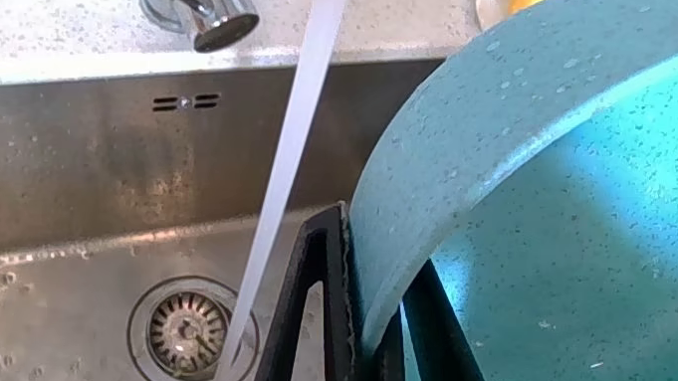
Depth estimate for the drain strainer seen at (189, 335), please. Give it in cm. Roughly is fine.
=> 56 centimetres
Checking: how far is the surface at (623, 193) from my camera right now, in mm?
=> 170 millimetres
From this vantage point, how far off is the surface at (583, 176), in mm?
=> 165 millimetres
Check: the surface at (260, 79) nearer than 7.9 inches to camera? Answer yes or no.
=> no
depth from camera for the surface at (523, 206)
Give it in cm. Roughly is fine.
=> 17 centimetres
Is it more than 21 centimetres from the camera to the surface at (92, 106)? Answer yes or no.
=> yes
